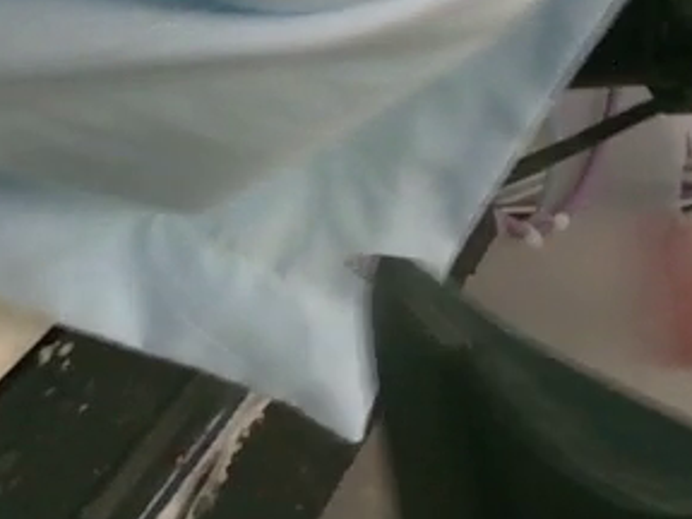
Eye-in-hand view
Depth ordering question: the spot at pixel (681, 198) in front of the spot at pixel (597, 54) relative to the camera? no
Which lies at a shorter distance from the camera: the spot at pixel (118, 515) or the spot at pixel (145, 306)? spot at pixel (145, 306)
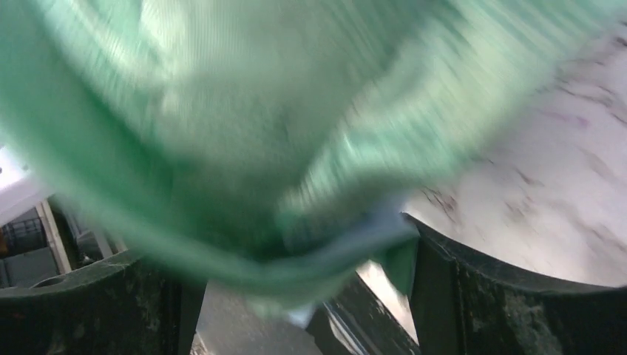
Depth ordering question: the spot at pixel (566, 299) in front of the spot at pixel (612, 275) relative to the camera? yes
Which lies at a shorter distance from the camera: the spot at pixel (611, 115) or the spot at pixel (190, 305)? spot at pixel (190, 305)
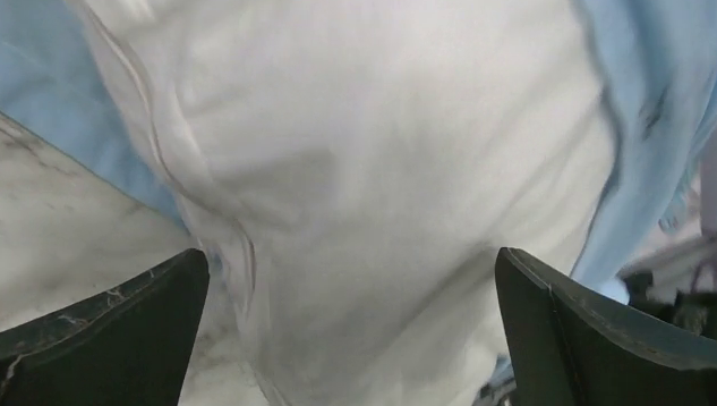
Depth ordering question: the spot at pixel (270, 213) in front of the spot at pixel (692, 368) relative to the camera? no
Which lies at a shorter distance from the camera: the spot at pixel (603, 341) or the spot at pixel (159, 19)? spot at pixel (603, 341)
